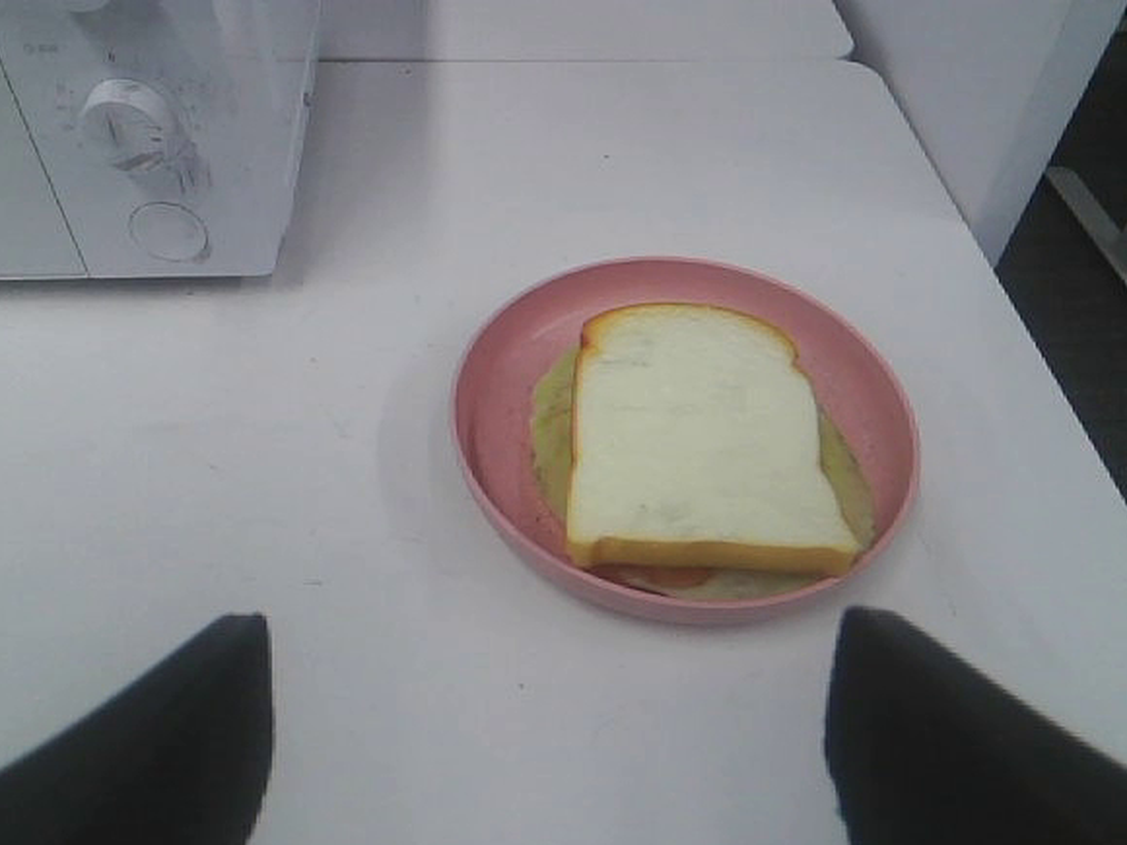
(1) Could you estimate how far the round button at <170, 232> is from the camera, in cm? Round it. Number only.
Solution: 48
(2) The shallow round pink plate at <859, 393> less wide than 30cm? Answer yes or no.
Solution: yes
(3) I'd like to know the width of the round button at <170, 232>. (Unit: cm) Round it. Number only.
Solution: 4
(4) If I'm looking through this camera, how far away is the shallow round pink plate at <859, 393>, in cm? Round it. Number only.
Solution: 47
